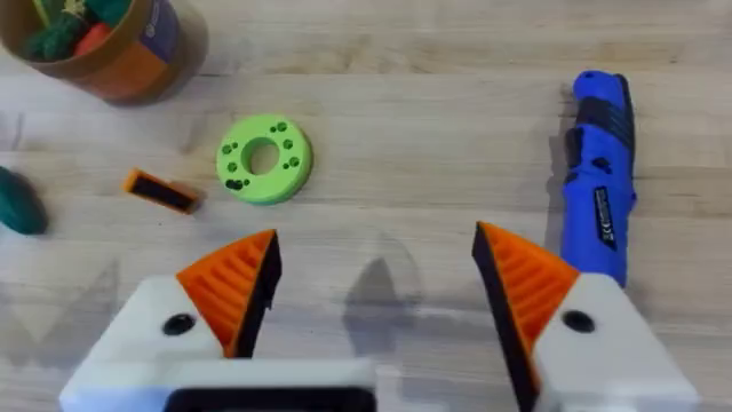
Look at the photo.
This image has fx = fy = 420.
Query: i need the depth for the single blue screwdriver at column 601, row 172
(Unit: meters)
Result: 0.337 m.
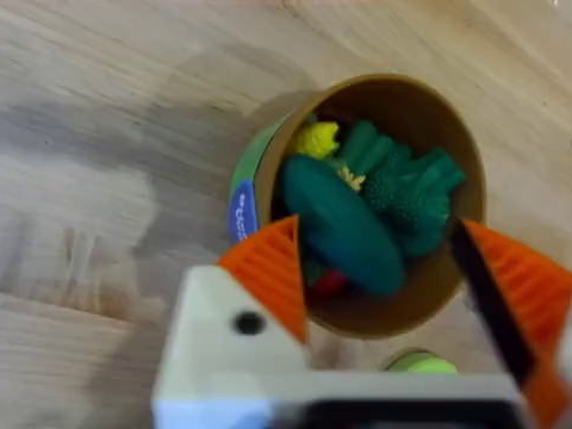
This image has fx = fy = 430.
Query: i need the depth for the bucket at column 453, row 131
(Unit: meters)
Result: 0.247 m.
